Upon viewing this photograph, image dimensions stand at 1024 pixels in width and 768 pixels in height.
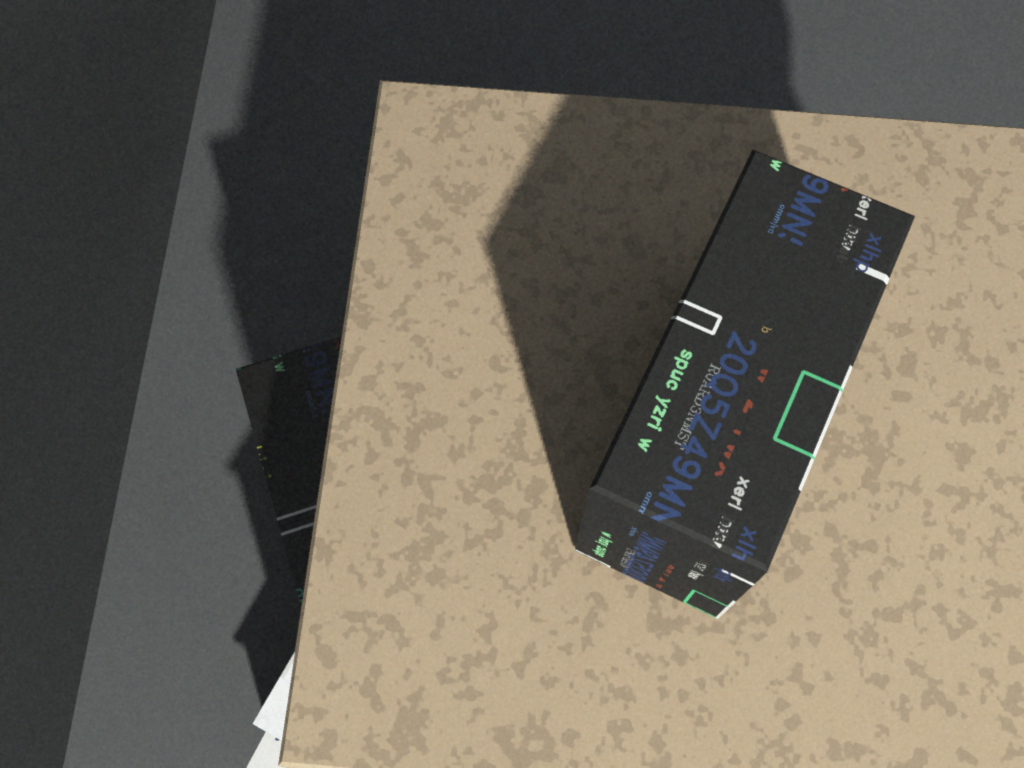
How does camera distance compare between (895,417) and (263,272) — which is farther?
(263,272)

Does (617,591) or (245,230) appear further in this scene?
(245,230)

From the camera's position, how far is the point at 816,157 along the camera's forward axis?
0.251 m

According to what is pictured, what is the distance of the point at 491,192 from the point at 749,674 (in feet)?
0.364

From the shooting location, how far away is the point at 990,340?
23.6cm

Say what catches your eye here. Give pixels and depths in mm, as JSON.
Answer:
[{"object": "box", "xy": [742, 386], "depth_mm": 183}]

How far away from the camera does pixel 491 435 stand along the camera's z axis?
0.751 feet

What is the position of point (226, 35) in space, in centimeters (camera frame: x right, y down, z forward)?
(-10.3, -12.5, 41.9)

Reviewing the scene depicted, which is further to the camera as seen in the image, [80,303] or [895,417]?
[80,303]

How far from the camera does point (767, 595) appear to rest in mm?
218

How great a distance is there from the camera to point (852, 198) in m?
0.195

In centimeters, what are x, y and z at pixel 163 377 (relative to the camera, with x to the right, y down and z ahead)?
(-11.2, -0.2, 37.4)

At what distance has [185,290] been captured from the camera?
1.261ft

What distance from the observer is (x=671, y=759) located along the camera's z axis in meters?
0.208

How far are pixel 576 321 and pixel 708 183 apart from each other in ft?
0.141

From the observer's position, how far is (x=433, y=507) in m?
0.224

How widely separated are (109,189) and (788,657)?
233mm
